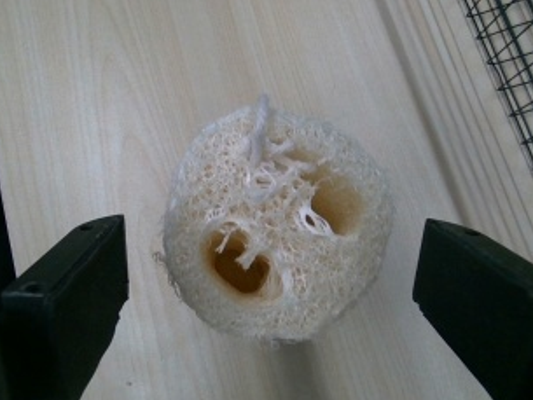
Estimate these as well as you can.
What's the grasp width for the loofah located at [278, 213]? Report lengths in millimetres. 58 millimetres
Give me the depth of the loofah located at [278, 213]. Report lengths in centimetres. 9.8 centimetres
